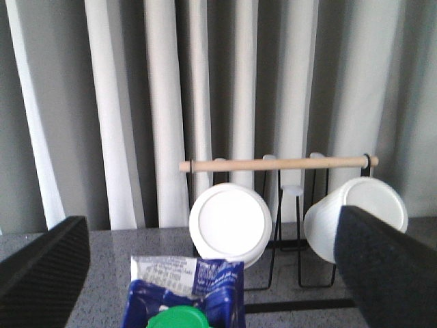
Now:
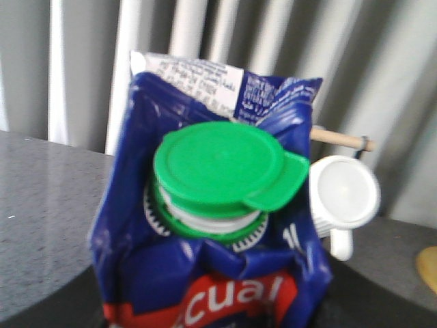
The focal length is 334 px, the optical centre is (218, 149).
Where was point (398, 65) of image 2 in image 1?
[367, 81]
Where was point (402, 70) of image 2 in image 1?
[371, 84]
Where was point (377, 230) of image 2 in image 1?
hidden
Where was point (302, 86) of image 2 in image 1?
moved
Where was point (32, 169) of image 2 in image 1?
hidden
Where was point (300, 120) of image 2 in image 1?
moved
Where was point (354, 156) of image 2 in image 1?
[362, 174]
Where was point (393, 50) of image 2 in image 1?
[358, 70]
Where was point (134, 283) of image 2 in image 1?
out of view
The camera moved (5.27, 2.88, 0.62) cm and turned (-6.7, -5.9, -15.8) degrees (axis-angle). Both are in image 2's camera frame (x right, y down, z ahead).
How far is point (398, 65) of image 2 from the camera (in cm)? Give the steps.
In image 1: (367, 81)
Lens distortion: small
Without the rotation = (367, 81) rotated by (6.7, 5.9, 15.8) degrees = (434, 87)
Parallax in x = 434 - 398 = 36 px
Pixels from centre = 434 - 218 = 216 px
Depth = (focal length * move right - pixels from centre * move ahead) / parallax = (334 * 5.27 - 216 * 0.62) / 36 = (1760.18 - 133.92) / 36 = 1626.26 / 36 = 45.2 cm
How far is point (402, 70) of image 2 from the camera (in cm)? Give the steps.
In image 1: (371, 84)
Lens distortion: small
Without the rotation = (371, 84) rotated by (6.7, 5.9, 15.8) degrees = (438, 91)
Parallax in x = 438 - 402 = 36 px
Pixels from centre = 438 - 218 = 220 px
Depth = (focal length * move right - pixels from centre * move ahead) / parallax = (334 * 5.27 - 220 * 0.62) / 36 = (1760.18 - 136.4) / 36 = 1623.78 / 36 = 45.1 cm
